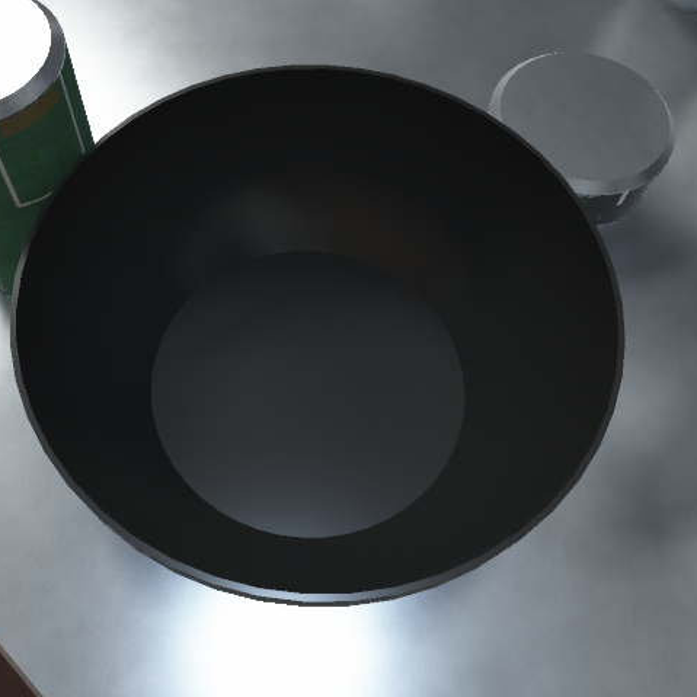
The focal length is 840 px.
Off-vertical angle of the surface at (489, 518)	27°
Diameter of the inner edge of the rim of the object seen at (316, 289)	20.1 centimetres
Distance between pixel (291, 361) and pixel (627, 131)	18.6 centimetres
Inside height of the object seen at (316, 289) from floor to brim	7.6 centimetres
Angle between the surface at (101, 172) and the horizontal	84°
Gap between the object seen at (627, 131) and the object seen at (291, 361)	4.3 centimetres
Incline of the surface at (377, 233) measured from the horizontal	48°
